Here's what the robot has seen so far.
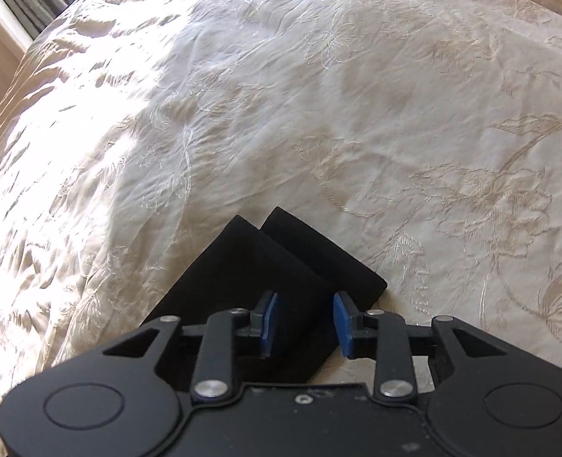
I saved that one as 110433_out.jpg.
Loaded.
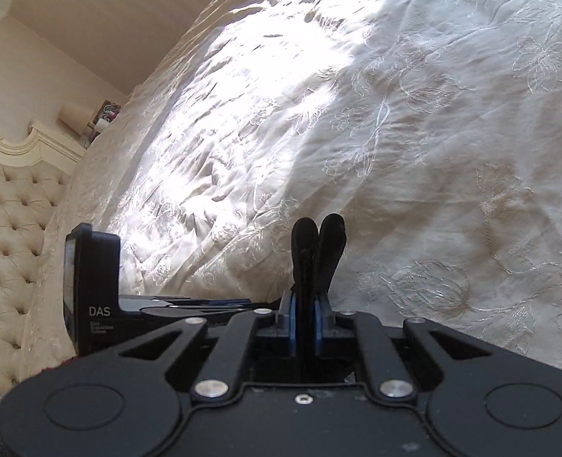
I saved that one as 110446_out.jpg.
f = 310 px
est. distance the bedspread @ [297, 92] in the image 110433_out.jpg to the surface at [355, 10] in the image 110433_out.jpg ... 13 cm
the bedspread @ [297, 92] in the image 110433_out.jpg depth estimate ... 27 cm
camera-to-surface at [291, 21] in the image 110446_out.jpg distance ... 58 cm
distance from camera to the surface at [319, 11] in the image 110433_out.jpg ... 30 cm
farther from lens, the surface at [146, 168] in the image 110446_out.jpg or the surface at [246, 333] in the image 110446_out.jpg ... the surface at [146, 168] in the image 110446_out.jpg
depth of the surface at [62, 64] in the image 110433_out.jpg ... 67 cm
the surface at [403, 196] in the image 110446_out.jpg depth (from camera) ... 24 cm
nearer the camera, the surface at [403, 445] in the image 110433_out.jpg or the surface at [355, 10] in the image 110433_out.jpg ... the surface at [403, 445] in the image 110433_out.jpg
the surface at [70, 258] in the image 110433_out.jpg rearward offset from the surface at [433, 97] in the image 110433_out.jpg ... 10 cm
